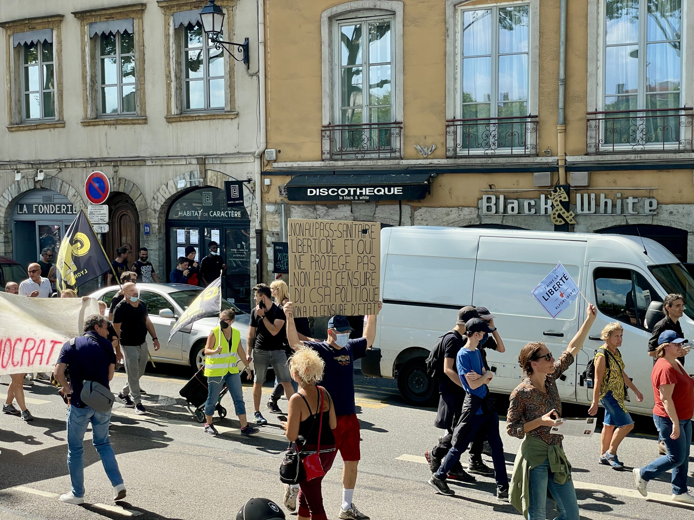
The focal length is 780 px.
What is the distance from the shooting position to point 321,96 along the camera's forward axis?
55.6 feet

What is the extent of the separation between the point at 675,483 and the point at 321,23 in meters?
12.7

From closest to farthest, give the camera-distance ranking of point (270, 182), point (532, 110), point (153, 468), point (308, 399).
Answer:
point (308, 399) < point (153, 468) < point (532, 110) < point (270, 182)

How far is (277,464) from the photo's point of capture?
7965 millimetres

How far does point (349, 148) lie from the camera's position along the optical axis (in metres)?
16.9

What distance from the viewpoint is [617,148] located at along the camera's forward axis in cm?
1434

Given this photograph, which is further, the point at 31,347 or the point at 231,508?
the point at 31,347

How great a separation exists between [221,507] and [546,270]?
5.30 meters

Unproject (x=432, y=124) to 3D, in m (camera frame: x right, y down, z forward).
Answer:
(1.74, -2.77, 15.88)

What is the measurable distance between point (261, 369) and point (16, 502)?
367 cm

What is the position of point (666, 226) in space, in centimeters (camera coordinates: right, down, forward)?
(573, -61, 1396)

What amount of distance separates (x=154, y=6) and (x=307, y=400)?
15700mm

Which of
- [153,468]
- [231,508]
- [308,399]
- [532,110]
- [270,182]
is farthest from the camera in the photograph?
[270,182]

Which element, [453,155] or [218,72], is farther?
[218,72]

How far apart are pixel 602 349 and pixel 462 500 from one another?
7.13ft

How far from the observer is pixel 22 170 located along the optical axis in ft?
70.0

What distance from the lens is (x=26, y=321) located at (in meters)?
8.74

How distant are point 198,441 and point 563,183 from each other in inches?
347

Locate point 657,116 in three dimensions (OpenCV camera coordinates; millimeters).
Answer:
(5587, -2587, 14000)

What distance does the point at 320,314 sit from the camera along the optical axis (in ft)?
26.3

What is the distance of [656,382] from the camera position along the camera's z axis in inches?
273

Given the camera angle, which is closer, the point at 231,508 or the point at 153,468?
the point at 231,508

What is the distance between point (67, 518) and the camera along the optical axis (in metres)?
6.46
